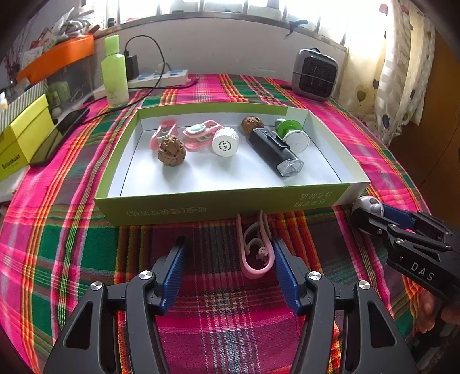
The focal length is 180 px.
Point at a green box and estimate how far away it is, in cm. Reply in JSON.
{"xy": [138, 191], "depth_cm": 14.8}
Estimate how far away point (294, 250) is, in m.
0.13
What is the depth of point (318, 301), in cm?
5.8
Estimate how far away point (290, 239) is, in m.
0.14
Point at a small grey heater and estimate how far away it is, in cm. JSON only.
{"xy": [315, 70], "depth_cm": 31.6}
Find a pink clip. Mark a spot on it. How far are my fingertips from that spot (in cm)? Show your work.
Where the fingertips would meet: at (229, 241), depth: about 13.1 cm
Pink clip: at (266, 253), depth: about 11.3 cm
Forward = object depth - fingertip depth = 11.3 - 13.1 = -1.8 cm
Right of the fingertips: about 2.5 cm
Down from the fingertips: about 0.4 cm
Distance = sqrt(forward^2 + right^2 + down^2) = sqrt((-1.8)^2 + 2.5^2 + 0.4^2) = 3.1 cm
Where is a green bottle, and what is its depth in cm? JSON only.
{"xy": [114, 68], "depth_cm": 20.9}
